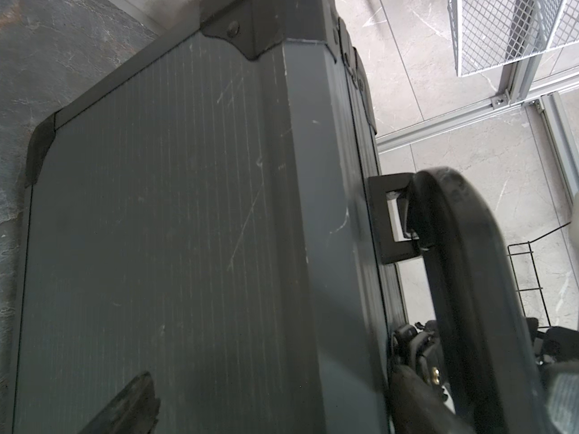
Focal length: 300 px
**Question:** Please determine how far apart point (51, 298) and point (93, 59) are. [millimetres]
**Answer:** 212 millimetres.

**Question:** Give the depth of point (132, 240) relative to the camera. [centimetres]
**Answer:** 13.5 centimetres.

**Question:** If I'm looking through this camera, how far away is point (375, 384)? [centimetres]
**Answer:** 8.7 centimetres.

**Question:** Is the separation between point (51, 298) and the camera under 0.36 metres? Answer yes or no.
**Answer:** Yes.

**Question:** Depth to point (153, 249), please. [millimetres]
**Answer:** 128 millimetres.

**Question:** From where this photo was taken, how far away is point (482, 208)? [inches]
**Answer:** 3.6 inches.

